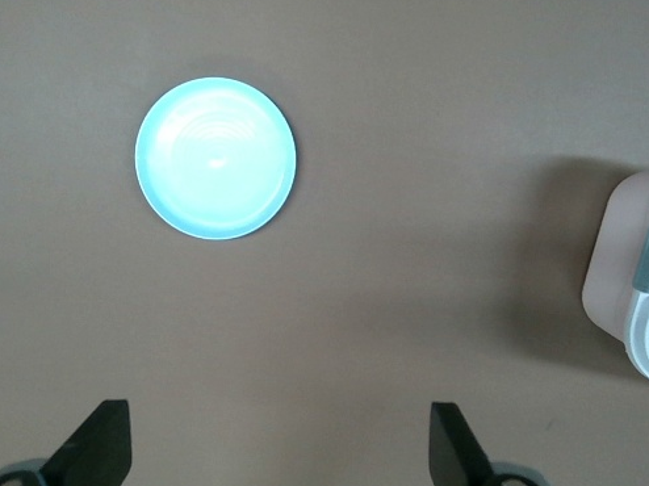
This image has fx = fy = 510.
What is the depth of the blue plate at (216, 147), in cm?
58.3
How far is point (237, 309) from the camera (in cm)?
62.4
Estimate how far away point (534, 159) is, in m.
0.603
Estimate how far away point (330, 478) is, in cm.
65.6
